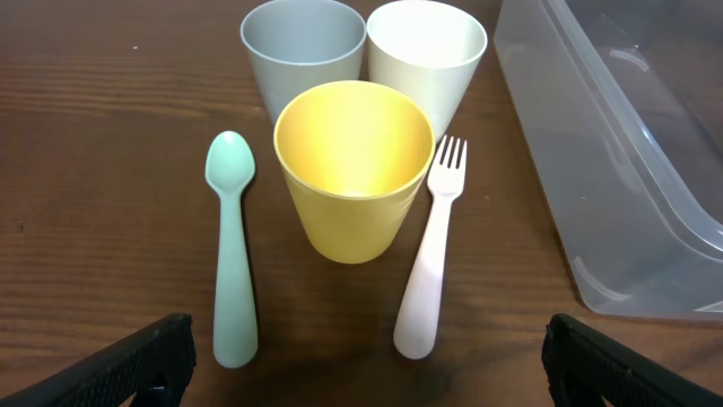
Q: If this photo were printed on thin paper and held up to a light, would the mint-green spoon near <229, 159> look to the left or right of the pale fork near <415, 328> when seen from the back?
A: Right
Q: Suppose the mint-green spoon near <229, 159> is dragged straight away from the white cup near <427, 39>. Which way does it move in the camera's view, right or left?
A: Left
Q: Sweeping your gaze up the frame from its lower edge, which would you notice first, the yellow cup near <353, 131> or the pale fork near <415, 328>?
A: The pale fork
